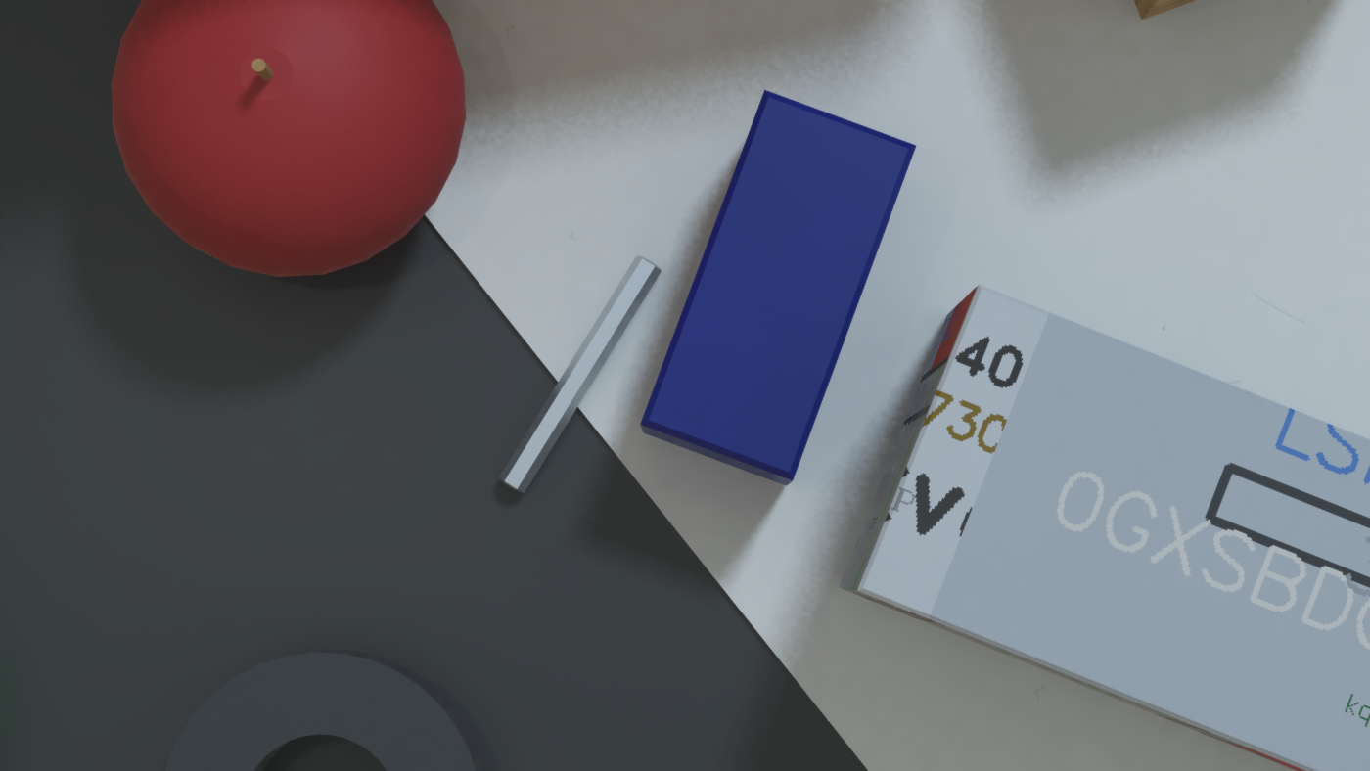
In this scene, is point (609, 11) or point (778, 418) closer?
point (778, 418)

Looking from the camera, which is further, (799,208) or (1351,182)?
(1351,182)

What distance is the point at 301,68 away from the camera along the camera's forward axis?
0.557 meters

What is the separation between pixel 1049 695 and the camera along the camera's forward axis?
0.613 m

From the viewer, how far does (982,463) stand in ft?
1.791

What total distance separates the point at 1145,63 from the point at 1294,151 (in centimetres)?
3.6

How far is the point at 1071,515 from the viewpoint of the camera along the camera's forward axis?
0.545 m

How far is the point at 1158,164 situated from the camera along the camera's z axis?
2.034 ft

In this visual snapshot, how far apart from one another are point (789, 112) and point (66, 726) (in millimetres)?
198

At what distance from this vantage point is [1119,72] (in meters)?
0.621

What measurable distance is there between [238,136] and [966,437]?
0.148 meters

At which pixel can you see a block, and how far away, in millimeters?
(777, 288), 577 millimeters

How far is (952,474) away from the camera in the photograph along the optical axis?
54.6cm

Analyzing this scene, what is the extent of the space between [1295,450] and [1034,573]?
0.175 ft

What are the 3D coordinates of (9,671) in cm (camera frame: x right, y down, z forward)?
(-14.1, 6.0, 61.5)

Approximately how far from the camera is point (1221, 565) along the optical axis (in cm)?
54.5

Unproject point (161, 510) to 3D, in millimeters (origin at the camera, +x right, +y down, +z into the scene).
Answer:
(-110, 26, 617)
